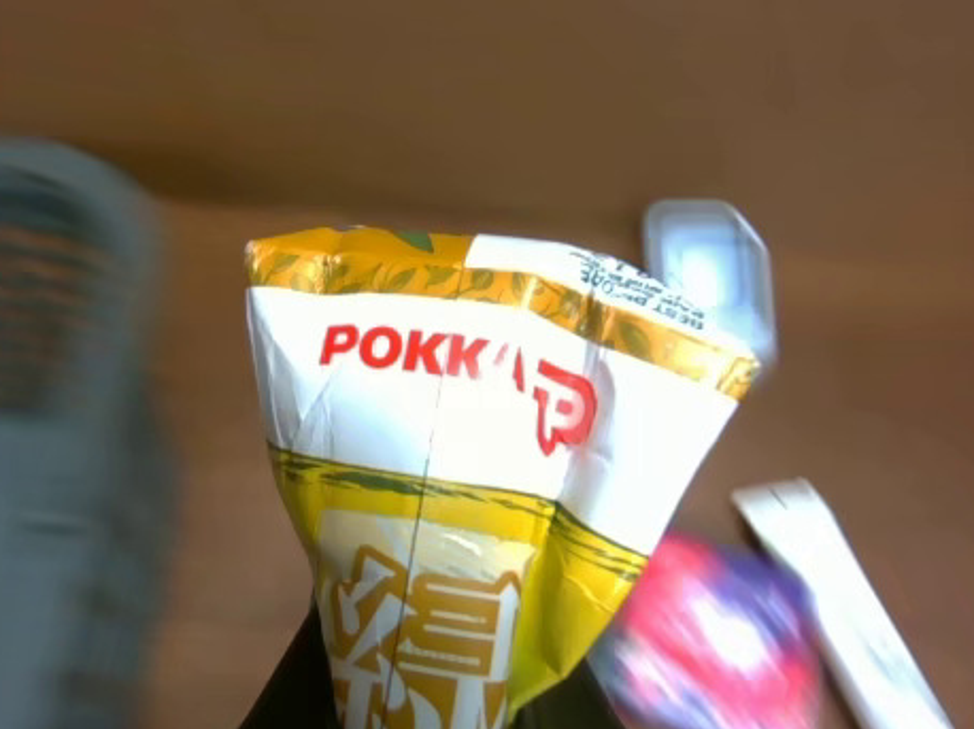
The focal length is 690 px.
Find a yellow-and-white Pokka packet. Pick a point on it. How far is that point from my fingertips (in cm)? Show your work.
Where the fingertips would meet: at (406, 629), depth ≈ 9.5 cm
Yellow-and-white Pokka packet: at (475, 489), depth ≈ 6.3 cm
Forward = object depth - fingertip depth = 6.3 - 9.5 = -3.2 cm
Right of the fingertips ≈ 0.7 cm
Down from the fingertips ≈ -2.4 cm
Distance = √(forward² + right² + down²) = √((-3.2)² + 0.7² + (-2.4)²) = 4.1 cm
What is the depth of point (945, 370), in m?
0.636
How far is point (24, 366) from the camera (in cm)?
45.7
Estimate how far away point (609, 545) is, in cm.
6.4
